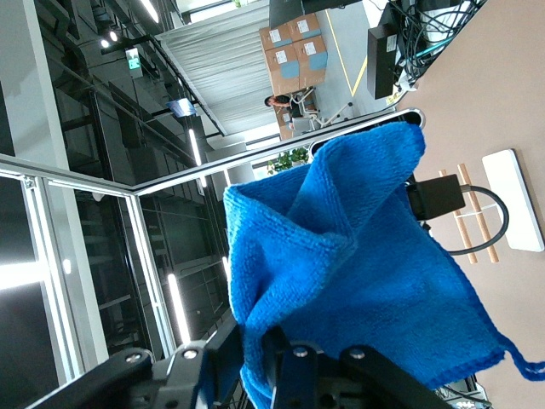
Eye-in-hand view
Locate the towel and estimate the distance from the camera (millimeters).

(366, 256), 151mm

